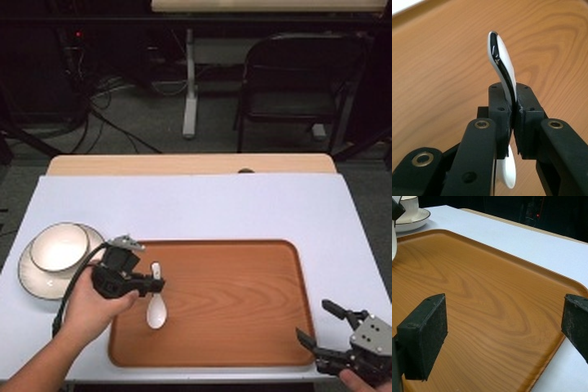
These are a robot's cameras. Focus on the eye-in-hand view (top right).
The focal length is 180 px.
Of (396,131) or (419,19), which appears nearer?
(396,131)

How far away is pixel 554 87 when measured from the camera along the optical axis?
0.710 ft

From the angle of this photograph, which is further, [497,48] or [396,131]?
[396,131]

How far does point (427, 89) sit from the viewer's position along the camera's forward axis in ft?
0.578

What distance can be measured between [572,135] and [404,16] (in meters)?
0.199

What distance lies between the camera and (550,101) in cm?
20.9

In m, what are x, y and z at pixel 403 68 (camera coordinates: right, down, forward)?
(-0.084, -0.029, 0.177)

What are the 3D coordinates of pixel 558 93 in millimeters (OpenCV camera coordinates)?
(85, -6, 216)

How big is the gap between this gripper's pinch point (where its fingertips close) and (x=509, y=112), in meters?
0.023

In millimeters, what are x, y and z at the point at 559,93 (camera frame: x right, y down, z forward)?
(87, -6, 216)

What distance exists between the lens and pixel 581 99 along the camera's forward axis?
222mm

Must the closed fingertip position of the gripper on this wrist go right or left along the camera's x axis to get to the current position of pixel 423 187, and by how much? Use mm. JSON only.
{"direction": "left", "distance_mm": 33}

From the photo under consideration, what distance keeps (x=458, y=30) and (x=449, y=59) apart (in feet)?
0.134

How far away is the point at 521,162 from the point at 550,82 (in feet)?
0.343

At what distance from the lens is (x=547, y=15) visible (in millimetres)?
256

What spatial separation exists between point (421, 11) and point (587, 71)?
0.735 ft

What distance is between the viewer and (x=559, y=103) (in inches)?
8.33

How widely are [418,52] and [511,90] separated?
13.5cm

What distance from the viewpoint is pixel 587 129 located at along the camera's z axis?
0.692 feet

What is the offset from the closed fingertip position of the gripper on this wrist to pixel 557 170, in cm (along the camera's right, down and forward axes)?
(0.9, 2.3, -5.1)

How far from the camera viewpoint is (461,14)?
21.5 centimetres

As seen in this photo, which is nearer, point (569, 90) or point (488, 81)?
point (488, 81)

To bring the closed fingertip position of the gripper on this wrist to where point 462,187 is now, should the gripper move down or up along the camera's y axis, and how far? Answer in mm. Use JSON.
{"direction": "down", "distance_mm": 22}

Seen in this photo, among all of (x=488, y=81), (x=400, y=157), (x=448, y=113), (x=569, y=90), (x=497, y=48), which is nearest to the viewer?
(x=497, y=48)

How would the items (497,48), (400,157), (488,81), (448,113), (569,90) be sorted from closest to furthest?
(497,48)
(400,157)
(448,113)
(488,81)
(569,90)

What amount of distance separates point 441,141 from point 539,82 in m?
0.130

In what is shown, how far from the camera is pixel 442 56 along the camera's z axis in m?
0.192
